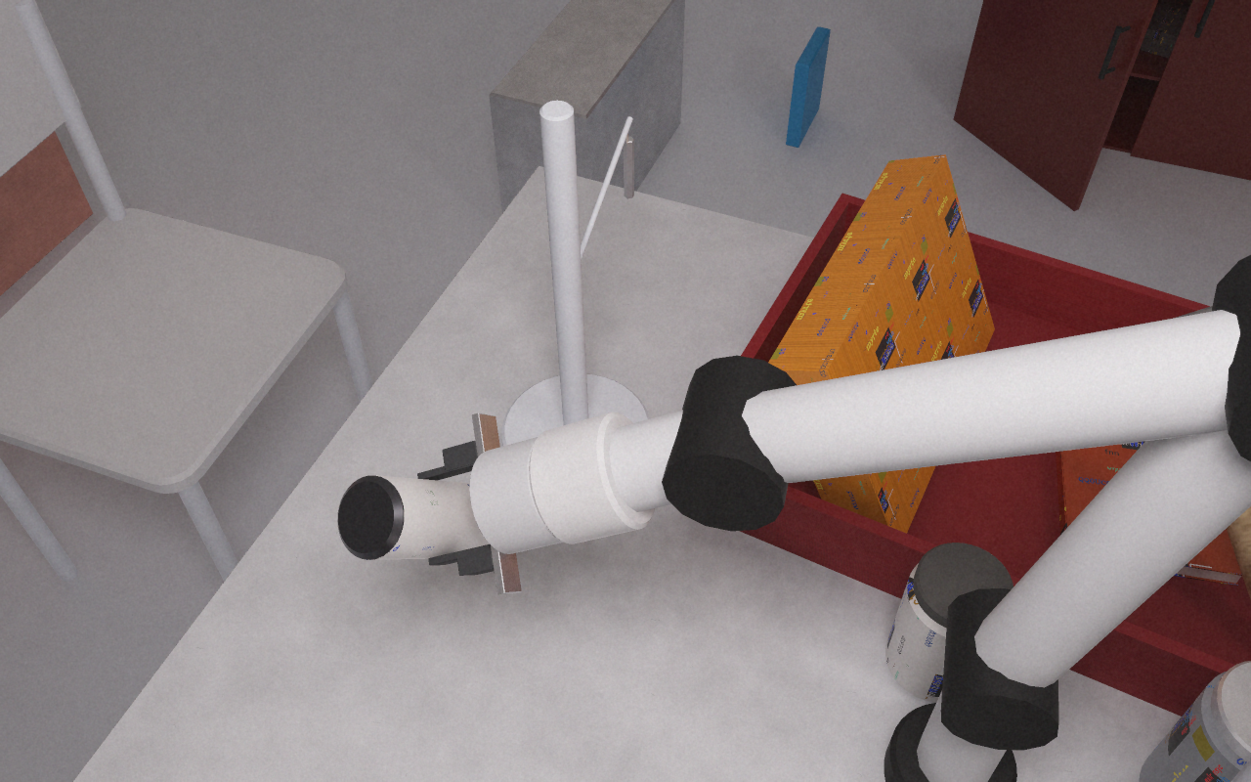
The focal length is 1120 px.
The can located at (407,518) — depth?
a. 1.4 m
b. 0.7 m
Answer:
b
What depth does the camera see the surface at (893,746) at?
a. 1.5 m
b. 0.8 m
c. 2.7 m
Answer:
b
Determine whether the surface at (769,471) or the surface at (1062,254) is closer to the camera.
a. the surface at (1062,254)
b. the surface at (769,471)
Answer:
b
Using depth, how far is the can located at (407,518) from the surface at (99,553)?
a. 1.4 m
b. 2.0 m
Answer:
a
